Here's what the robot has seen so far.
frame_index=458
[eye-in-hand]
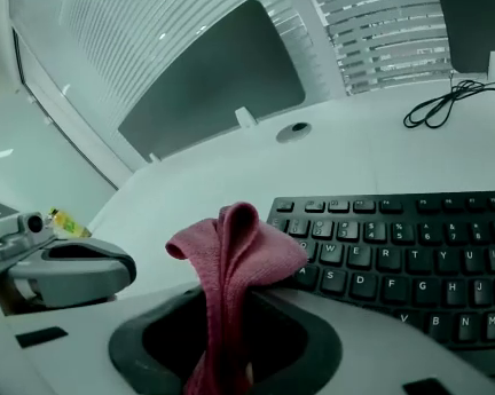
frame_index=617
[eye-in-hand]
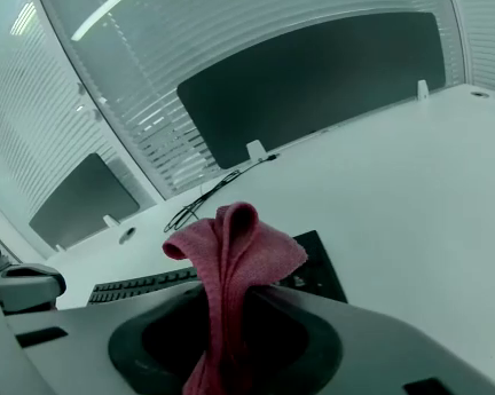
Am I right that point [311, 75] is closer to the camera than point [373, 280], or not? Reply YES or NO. NO
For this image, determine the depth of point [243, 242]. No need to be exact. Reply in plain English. The depth is 10 cm.
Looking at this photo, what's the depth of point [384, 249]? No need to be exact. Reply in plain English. I'd say 16 cm.
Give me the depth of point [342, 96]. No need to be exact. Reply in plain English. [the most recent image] The depth is 37 cm.
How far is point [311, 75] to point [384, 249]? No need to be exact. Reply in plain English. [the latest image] Roughly 37 cm.
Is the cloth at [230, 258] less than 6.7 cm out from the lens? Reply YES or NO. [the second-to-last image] NO
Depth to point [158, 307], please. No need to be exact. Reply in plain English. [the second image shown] Close to 6 cm.
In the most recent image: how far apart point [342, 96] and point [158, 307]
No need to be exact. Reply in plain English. Straight line: 51 cm.
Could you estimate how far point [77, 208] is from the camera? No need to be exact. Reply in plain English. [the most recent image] 48 cm.
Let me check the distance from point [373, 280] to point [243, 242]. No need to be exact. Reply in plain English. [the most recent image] Close to 14 cm.
